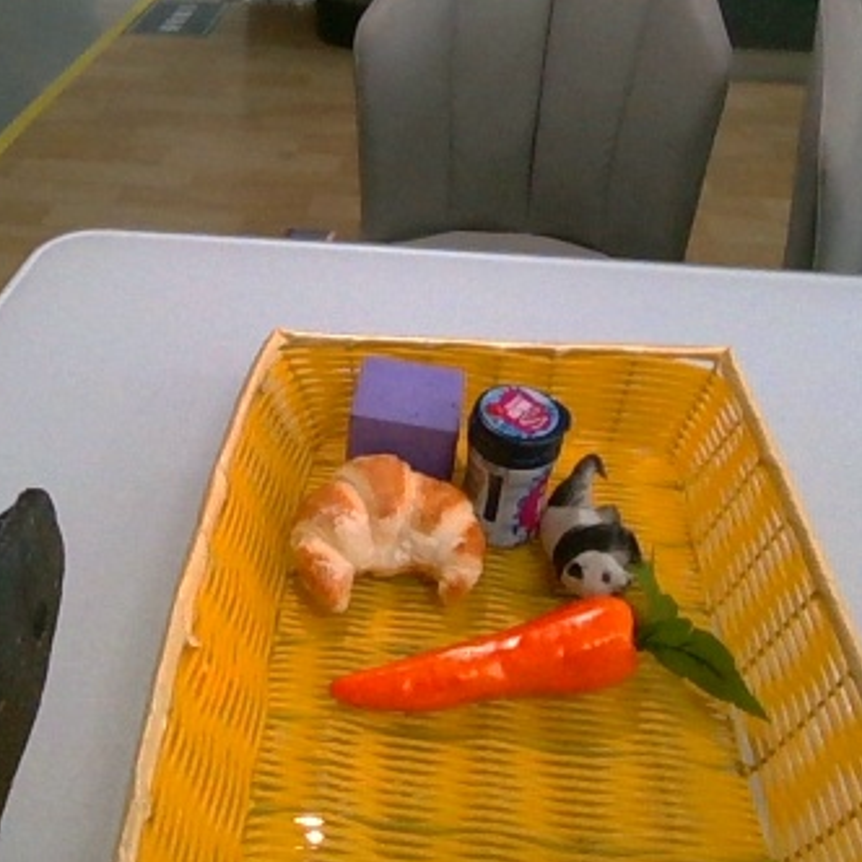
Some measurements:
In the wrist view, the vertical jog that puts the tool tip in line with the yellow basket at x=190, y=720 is 267 mm down.
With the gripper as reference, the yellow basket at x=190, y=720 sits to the left.
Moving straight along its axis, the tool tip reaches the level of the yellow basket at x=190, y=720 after 193 mm.
